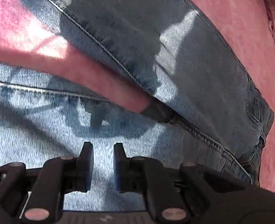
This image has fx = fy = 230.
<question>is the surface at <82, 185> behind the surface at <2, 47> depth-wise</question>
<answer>no</answer>
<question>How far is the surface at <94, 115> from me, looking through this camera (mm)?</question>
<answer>185</answer>
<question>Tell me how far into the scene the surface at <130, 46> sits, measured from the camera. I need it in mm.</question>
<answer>218</answer>
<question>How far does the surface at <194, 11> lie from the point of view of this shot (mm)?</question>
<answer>305</answer>
